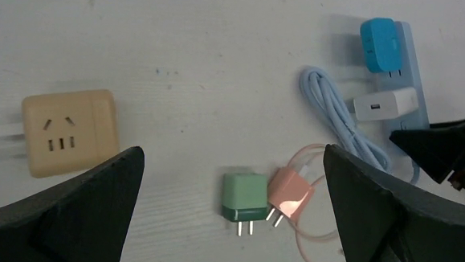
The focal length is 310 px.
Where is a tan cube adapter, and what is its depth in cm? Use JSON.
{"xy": [71, 130], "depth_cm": 21.6}
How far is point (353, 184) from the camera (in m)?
0.11
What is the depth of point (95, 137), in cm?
22.2
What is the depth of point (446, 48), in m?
0.53
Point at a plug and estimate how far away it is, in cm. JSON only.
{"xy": [245, 194], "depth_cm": 30.9}
